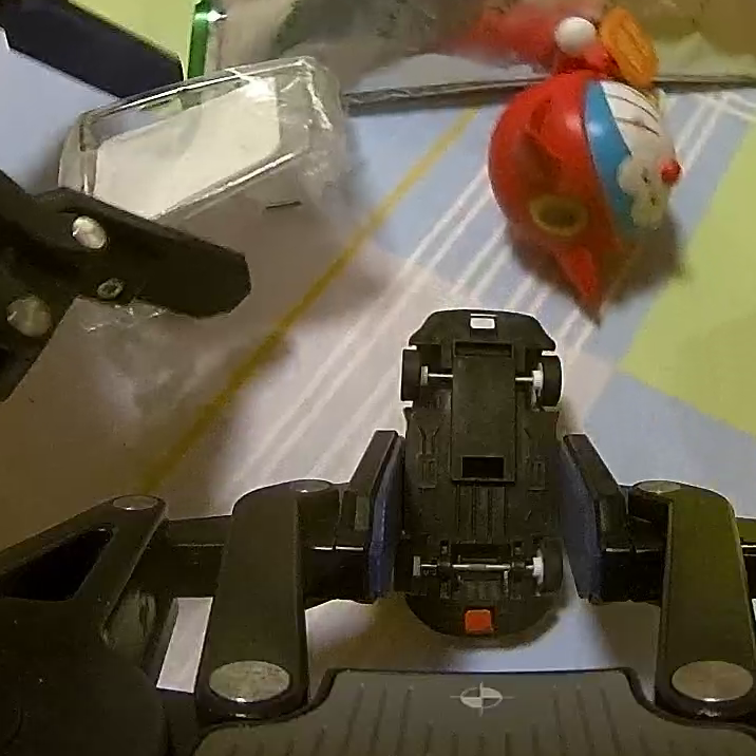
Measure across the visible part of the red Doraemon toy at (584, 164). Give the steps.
Real span ≈ 7.3 cm
Endpoints: (579, 15), (590, 308)
Apparent span = sqrt((590 - 579)^2 + (308 - 15)^2) = 293 px
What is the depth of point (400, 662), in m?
0.15
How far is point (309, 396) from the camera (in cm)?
18.4
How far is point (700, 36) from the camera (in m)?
0.23
